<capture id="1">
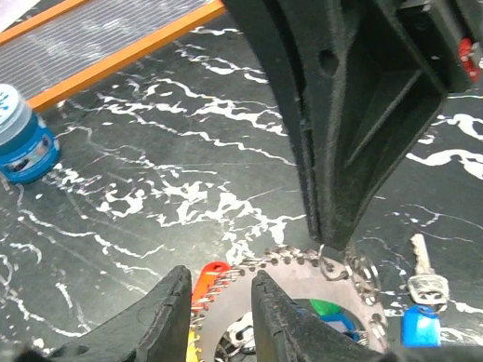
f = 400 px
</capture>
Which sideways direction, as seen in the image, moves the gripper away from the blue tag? left
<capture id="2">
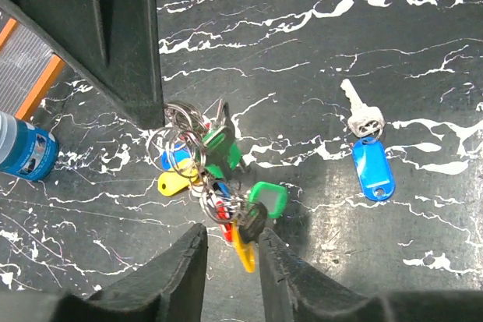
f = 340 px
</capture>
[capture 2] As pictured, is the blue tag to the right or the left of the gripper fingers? right
